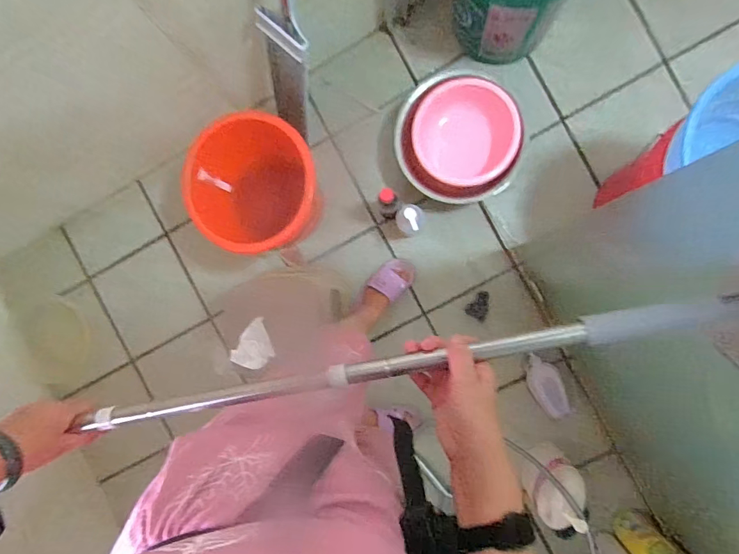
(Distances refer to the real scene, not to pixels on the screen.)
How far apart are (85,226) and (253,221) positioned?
0.677 meters

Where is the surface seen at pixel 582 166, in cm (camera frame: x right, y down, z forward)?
(59.9, -30.6, 120.9)

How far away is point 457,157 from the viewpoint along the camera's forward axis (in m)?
1.241

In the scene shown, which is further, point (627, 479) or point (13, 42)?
point (627, 479)

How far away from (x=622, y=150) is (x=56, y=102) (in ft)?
4.685

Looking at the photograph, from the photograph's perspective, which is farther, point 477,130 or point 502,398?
point 502,398

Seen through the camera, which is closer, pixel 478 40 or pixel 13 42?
pixel 13 42

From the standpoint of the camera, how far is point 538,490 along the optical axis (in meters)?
1.033

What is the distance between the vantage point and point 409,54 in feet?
4.199

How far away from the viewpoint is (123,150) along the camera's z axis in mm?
1240

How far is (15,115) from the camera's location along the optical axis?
102.8 cm

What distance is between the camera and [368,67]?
1247 millimetres

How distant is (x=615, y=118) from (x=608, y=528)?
1.107 meters

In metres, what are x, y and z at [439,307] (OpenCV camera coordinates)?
(0.214, 0.096, 1.271)

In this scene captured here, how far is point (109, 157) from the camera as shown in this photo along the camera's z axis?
1.232 metres

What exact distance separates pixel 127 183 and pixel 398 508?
4.248 feet

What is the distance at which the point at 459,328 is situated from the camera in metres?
1.262

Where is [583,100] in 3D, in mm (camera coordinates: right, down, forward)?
(593, -482, 1202)

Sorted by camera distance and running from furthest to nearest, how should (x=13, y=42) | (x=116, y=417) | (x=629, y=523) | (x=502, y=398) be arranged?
(x=502, y=398), (x=629, y=523), (x=13, y=42), (x=116, y=417)

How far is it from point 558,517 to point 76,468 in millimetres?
1344

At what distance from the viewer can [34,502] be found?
1119 mm

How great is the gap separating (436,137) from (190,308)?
91.6 cm

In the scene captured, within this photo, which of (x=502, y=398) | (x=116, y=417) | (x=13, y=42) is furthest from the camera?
(x=502, y=398)
